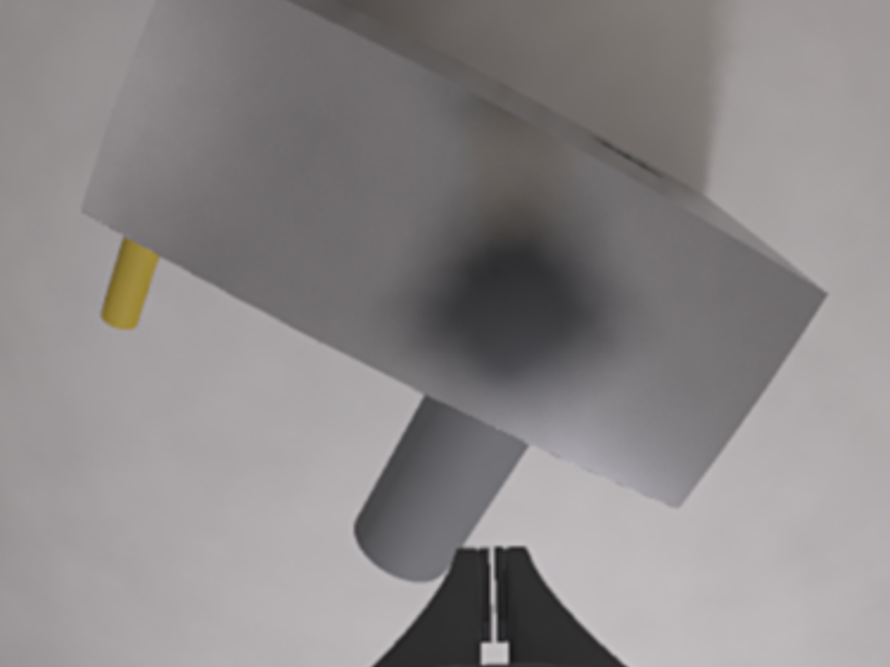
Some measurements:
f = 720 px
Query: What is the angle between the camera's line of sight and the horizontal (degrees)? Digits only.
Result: 67
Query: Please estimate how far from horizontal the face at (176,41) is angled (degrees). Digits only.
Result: 0
